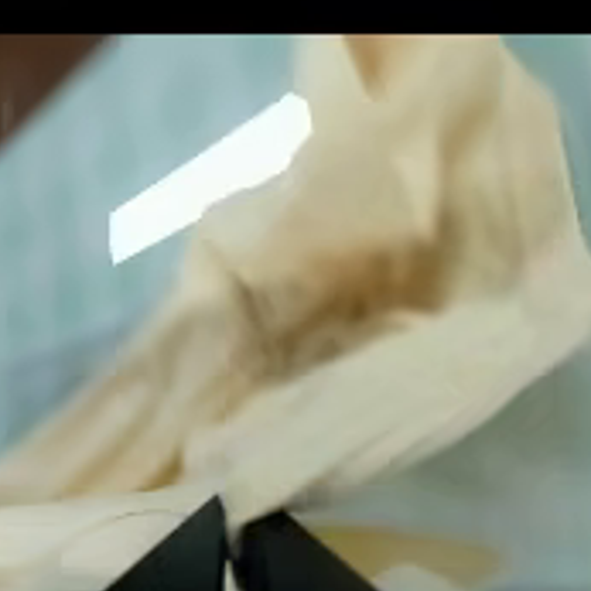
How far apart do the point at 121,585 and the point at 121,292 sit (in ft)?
1.215

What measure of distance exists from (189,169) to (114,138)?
0.081 meters

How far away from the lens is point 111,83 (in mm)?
529

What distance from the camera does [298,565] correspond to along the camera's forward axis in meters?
0.146

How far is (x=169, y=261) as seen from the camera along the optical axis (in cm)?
46.8

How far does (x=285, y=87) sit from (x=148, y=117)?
11.1 centimetres

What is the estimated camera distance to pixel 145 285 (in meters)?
0.478

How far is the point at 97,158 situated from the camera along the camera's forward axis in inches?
20.75

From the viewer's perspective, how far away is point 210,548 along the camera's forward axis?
154mm

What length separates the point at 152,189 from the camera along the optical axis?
19.17 inches

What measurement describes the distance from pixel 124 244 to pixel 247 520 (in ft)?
1.134

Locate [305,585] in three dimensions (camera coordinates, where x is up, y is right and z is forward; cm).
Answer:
(-5.2, 0.2, 13.6)

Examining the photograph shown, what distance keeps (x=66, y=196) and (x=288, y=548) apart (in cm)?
43.6

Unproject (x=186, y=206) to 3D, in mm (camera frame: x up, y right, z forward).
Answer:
(53, -65, 466)

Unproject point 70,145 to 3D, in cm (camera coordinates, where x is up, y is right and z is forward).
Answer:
(10.5, -15.8, 54.8)

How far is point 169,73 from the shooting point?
0.495 meters

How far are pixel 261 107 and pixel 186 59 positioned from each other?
0.255ft

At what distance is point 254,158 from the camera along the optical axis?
17.18 inches
